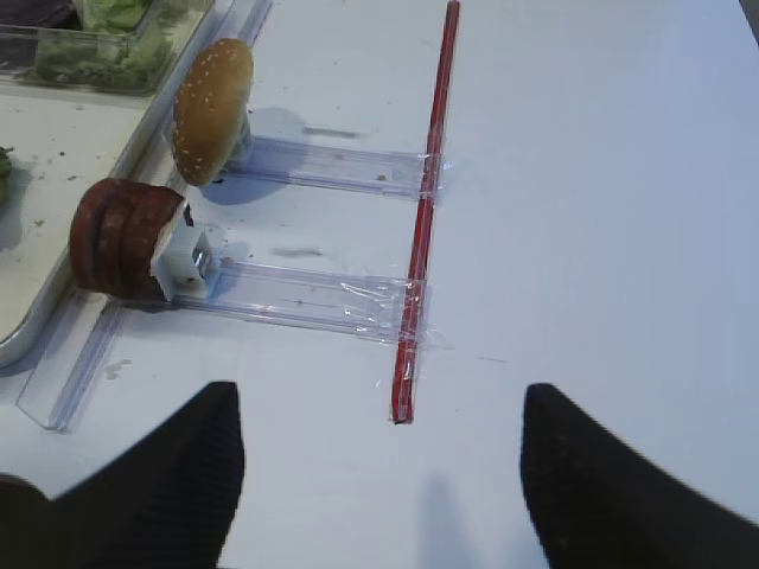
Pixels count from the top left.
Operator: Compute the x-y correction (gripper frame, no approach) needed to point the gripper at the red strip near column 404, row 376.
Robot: right 0.5 in; down 3.7 in
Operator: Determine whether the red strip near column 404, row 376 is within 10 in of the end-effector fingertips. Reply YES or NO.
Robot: YES
